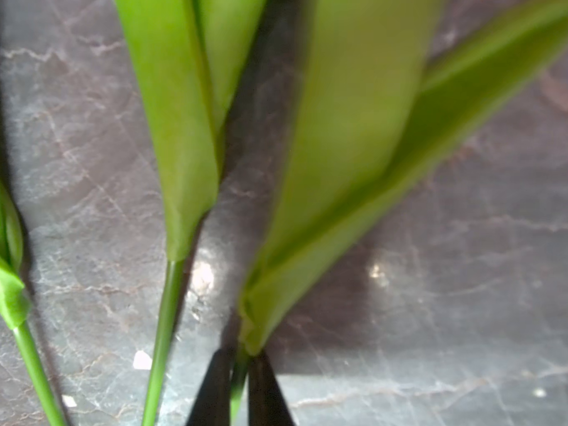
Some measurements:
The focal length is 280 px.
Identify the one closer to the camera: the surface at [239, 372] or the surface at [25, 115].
the surface at [25, 115]
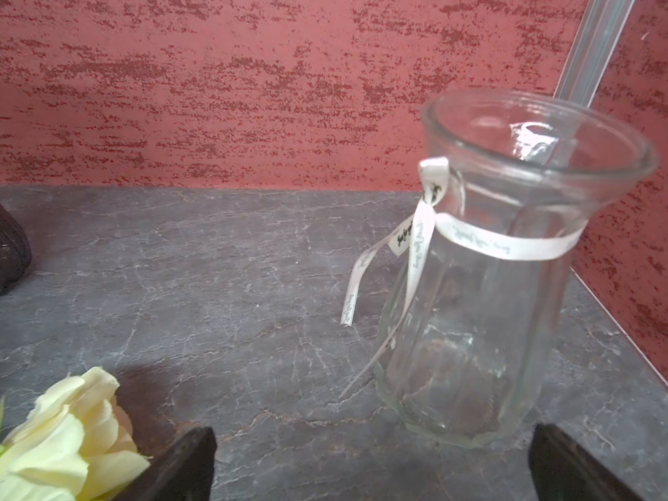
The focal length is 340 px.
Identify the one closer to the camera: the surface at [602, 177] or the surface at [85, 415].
the surface at [602, 177]
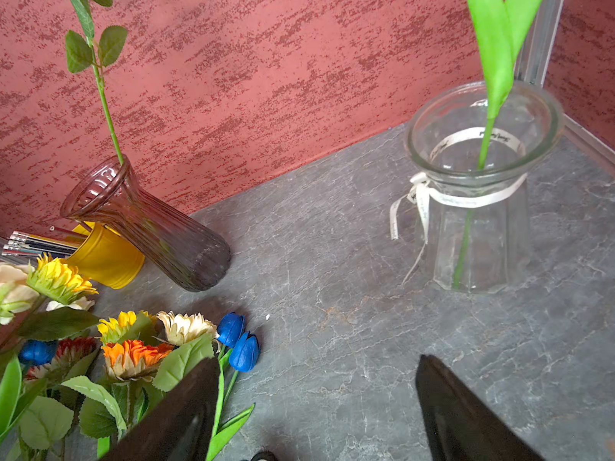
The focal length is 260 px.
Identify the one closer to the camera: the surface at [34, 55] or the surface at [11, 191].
the surface at [34, 55]
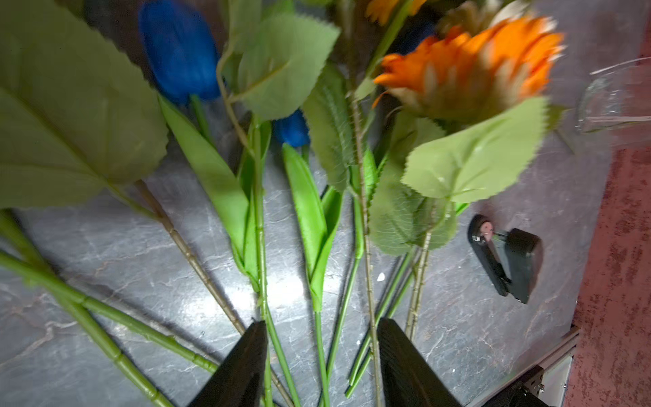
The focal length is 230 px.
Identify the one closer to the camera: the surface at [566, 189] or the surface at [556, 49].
the surface at [556, 49]
